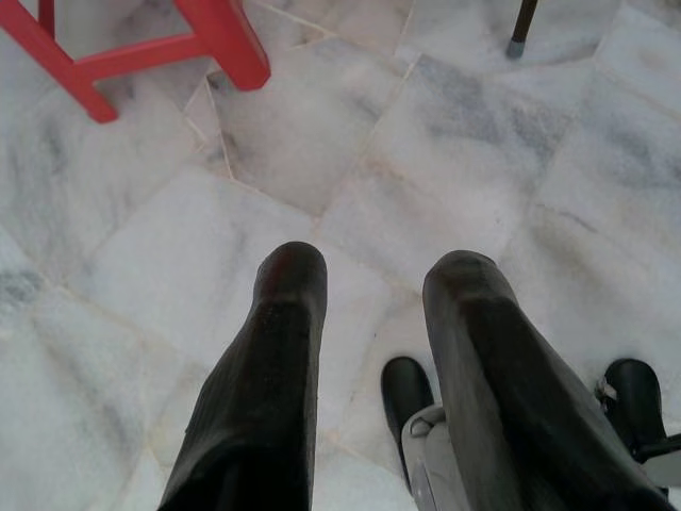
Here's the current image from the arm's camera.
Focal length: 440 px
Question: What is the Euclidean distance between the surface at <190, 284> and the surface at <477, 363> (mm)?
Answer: 688

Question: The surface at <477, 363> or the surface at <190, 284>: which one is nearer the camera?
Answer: surface at <477, 363>

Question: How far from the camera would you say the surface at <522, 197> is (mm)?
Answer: 667

